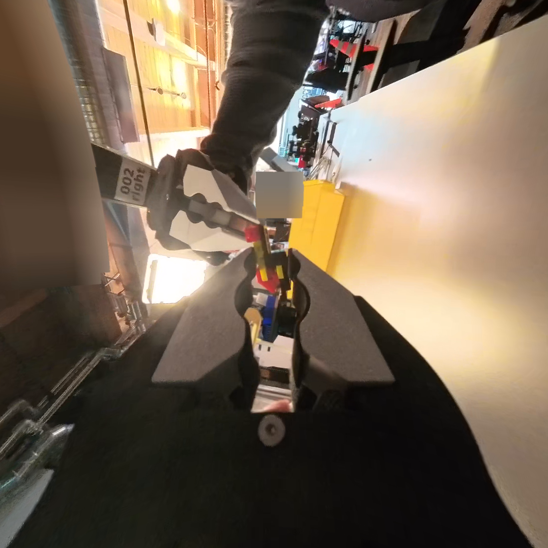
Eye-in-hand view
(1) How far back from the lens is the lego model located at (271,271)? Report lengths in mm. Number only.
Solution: 136
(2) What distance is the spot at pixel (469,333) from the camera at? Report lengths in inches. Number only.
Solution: 4.7
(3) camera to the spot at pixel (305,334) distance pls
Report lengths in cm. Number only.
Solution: 7.8
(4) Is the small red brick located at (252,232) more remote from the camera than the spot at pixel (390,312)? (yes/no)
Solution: no
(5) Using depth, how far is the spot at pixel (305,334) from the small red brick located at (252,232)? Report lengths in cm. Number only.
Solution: 7.3
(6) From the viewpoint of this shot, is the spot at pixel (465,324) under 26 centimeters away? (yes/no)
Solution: yes
